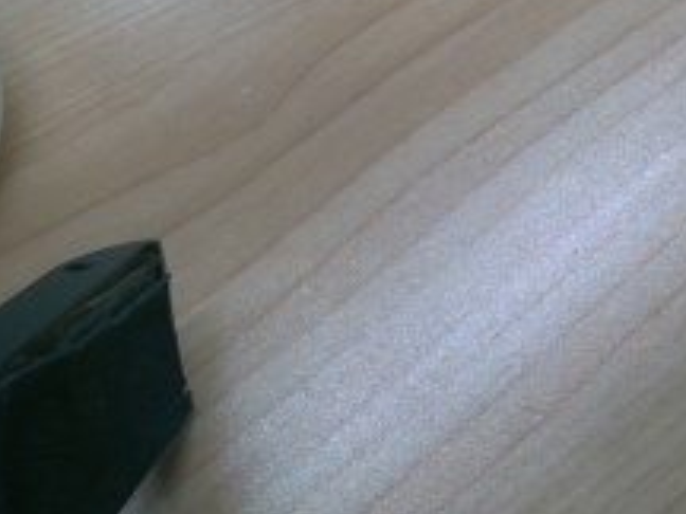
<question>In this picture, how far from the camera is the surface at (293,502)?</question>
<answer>0.091m</answer>
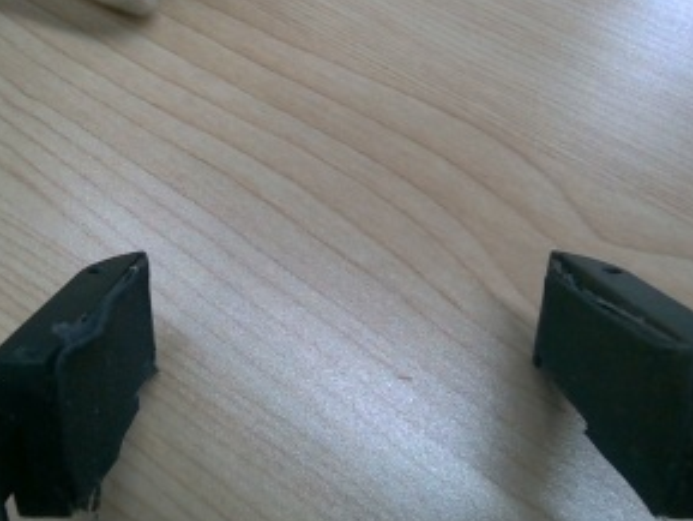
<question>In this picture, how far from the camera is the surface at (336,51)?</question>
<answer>0.145m</answer>
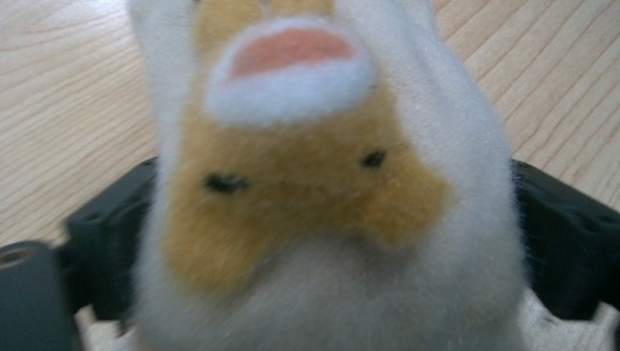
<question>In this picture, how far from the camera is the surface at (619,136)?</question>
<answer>0.109m</answer>
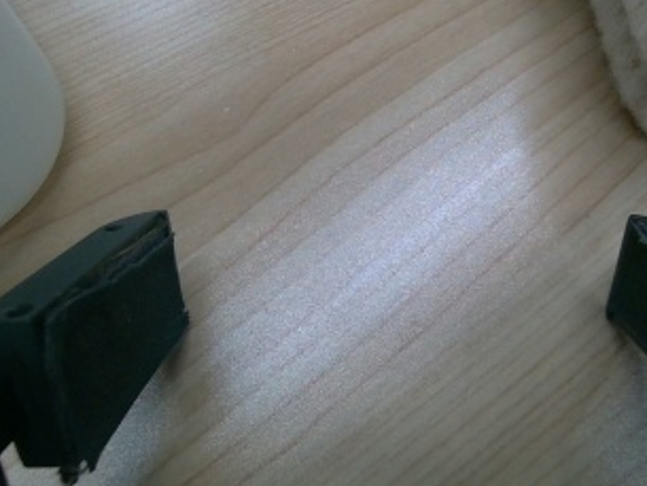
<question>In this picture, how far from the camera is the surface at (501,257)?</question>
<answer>0.098m</answer>
